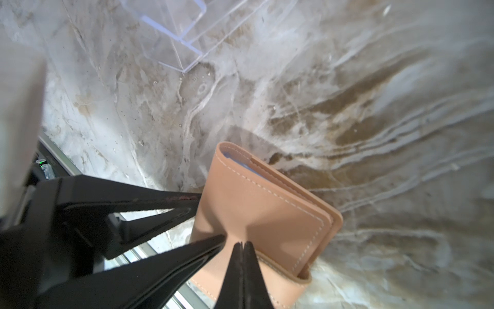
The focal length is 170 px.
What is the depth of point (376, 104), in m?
0.074
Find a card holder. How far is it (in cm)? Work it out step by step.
Pixel: (254, 206)
Edges: (198, 207), (309, 268)
Span in the image = √((309 - 198)² + (268 - 207)²) = 127 px
True span ≈ 7.3 cm
Distance from the camera = focal length · true span / span in the image = 170 · 7.3 / 127 = 9.8 cm
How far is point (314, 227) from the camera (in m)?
0.081
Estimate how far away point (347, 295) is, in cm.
9.7
